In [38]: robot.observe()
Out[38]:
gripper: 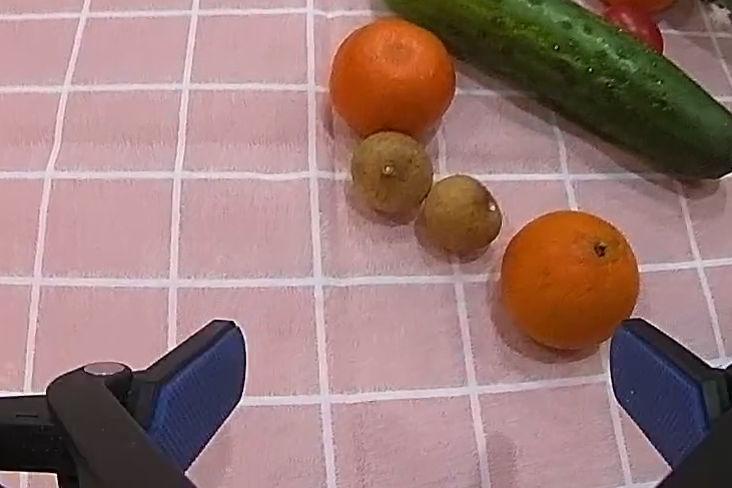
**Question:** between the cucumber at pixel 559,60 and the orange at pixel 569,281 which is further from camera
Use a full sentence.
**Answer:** Between the cucumber at pixel 559,60 and the orange at pixel 569,281, the object deeper in the scene is the cucumber.

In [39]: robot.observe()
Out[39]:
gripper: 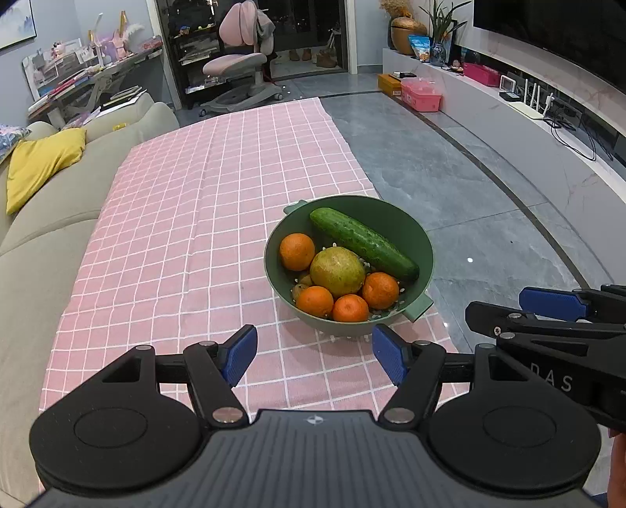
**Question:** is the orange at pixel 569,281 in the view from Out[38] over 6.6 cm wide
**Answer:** no

